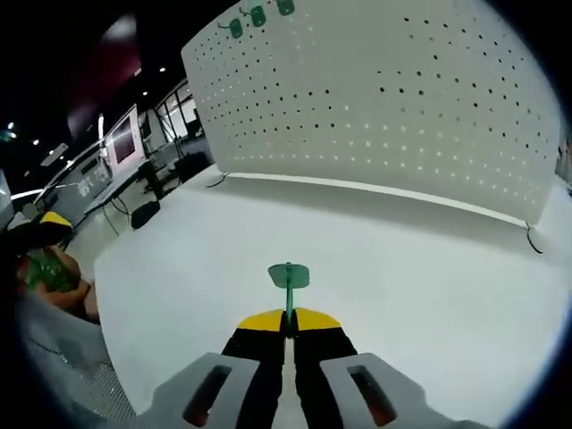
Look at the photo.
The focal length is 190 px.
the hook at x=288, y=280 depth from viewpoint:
12.3 cm.
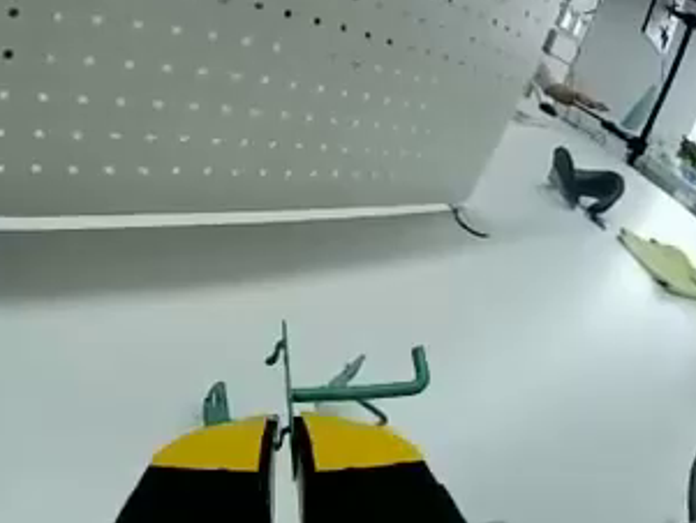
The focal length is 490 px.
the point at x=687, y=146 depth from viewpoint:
323.3 cm.
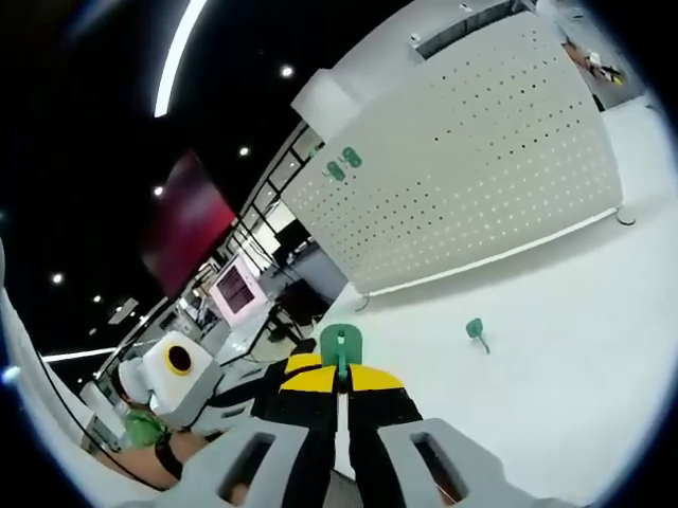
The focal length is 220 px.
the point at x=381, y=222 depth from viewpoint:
46.2 cm.
